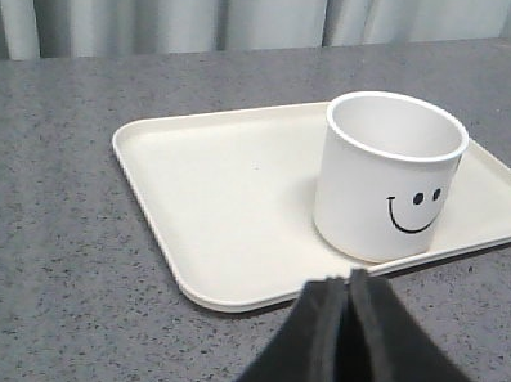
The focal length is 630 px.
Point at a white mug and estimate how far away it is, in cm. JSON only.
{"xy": [388, 218], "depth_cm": 39.4}
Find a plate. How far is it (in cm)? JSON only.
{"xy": [222, 181], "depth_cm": 47.5}
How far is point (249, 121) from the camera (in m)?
0.556
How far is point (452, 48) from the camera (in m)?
0.833
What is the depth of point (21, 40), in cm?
59.3
